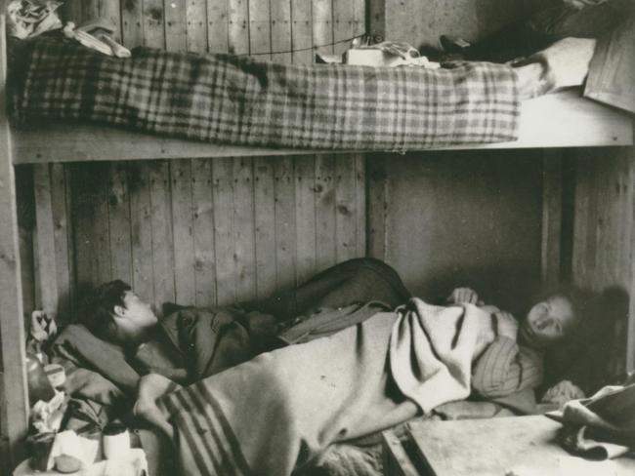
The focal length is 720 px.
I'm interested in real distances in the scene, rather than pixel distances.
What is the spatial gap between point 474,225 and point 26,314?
1.77m

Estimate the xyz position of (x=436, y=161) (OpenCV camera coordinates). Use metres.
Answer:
(0.48, -0.31, 2.92)

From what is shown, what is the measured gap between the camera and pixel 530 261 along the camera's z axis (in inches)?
118

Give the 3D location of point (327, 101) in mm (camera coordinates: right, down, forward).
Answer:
(27, -365, 1929)

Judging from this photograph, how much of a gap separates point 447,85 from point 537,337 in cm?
91

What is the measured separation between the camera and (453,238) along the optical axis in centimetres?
297

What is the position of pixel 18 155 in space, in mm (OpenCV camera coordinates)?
(-766, -211, 1843)

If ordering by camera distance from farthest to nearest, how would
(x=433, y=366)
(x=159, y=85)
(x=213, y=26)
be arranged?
(x=213, y=26)
(x=433, y=366)
(x=159, y=85)

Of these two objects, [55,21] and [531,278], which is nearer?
[55,21]

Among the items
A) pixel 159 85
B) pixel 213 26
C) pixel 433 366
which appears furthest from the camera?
pixel 213 26

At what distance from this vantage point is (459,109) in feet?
6.63

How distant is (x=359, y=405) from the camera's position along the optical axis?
2.08 metres

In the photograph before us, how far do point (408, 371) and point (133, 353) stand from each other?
0.93m

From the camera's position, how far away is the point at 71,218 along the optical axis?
2699 millimetres

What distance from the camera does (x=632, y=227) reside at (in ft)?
7.54

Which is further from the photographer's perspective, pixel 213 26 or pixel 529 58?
pixel 213 26

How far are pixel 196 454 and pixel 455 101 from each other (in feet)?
3.94

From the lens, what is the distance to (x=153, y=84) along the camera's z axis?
1854mm

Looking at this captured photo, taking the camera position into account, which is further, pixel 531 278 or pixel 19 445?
pixel 531 278

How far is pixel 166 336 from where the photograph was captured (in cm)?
238

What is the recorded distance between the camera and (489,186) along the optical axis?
2951 millimetres

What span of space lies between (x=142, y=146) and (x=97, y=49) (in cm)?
30

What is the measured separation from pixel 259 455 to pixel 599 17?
164 cm
